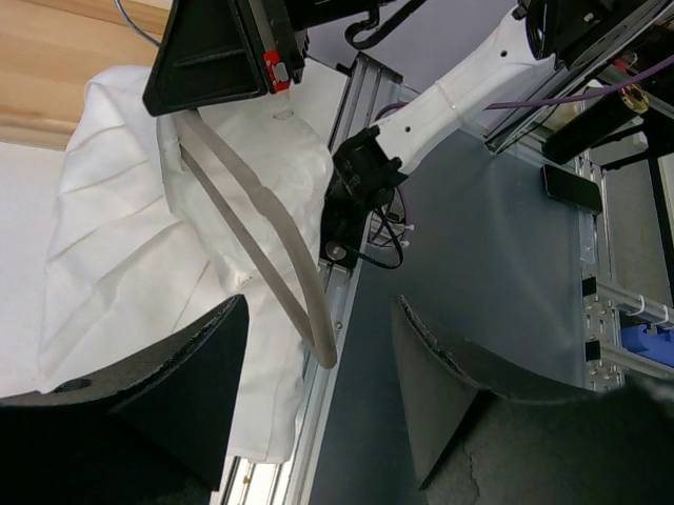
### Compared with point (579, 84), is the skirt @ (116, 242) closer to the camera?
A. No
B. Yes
B

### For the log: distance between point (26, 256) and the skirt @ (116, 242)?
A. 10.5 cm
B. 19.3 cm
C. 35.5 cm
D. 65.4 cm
A

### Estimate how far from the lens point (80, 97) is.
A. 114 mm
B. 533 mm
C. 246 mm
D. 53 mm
B

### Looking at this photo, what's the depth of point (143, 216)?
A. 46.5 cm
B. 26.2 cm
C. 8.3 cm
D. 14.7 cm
A

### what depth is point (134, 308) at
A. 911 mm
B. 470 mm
B

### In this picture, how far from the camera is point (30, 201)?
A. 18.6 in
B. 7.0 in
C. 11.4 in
A

